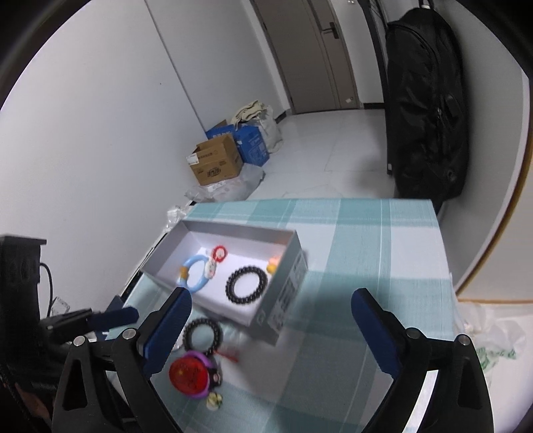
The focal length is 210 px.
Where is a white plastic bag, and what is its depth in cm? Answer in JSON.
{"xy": [237, 188], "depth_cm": 111.2}
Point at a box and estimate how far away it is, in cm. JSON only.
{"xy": [215, 160], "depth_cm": 107.7}
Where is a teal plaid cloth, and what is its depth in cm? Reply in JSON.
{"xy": [320, 381], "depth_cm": 13.9}
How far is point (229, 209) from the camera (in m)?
0.373
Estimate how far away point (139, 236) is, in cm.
93.9
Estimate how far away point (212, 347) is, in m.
0.186
